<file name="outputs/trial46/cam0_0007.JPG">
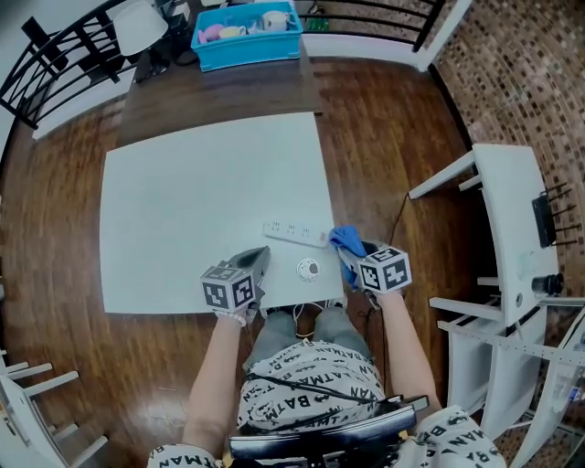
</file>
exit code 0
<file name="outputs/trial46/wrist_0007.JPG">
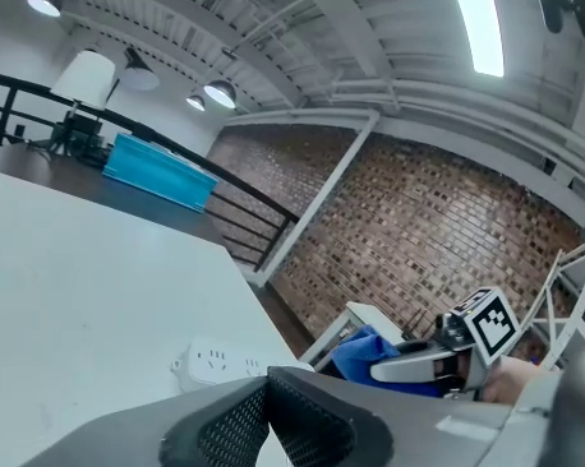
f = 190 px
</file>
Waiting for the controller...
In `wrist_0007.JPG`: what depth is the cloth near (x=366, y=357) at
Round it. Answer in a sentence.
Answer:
The range from the camera to the cloth near (x=366, y=357) is 8 inches.
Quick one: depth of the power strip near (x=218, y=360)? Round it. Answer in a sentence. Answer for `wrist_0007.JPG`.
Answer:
The power strip near (x=218, y=360) is at a depth of 6 inches.
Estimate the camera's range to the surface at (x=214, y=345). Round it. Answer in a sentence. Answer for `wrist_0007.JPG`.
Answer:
The camera is separated from the surface at (x=214, y=345) by 6 inches.
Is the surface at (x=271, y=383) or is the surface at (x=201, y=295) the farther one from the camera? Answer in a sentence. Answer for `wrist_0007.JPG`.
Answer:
Between the surface at (x=271, y=383) and the surface at (x=201, y=295), the more distant from the lens is the surface at (x=201, y=295).
